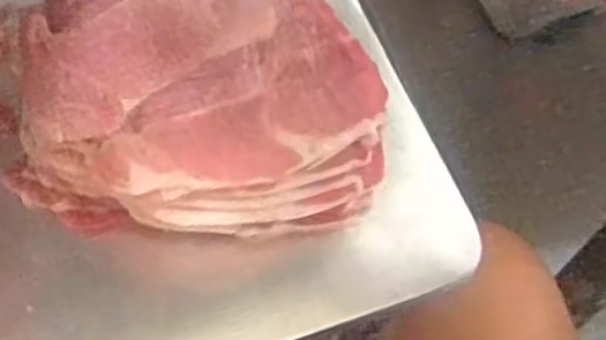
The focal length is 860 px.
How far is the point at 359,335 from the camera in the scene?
688 mm

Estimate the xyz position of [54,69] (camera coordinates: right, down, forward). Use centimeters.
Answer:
(-11.3, -4.6, 38.5)

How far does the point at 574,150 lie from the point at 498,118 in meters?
0.13

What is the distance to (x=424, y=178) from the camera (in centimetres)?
45.3

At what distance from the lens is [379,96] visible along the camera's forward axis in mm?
411

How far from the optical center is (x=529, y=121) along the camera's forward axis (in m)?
1.18

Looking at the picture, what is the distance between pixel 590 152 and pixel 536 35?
166 millimetres

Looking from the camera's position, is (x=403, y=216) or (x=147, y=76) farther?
(x=403, y=216)

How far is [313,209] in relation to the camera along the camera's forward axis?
16.28 inches

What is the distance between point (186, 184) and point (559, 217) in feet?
2.92

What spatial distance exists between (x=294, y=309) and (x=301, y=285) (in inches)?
0.54

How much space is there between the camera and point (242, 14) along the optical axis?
15.92 inches

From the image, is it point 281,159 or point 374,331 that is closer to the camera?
point 281,159

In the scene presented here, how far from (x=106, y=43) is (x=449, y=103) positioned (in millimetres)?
930

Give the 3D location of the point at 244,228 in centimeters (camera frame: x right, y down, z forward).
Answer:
(-2.9, 2.9, 41.7)

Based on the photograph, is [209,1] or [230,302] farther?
[230,302]

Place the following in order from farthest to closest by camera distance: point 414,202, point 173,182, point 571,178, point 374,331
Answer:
point 571,178, point 374,331, point 414,202, point 173,182

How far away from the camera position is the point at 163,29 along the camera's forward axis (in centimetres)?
39.4

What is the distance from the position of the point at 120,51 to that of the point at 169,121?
1.61 inches

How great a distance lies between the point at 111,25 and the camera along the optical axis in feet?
1.27

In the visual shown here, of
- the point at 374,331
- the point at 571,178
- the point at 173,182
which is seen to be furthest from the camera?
the point at 571,178

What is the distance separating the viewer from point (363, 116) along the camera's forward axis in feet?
1.32

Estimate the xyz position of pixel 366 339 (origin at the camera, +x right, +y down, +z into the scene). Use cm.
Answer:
(5.0, 13.4, 68.6)
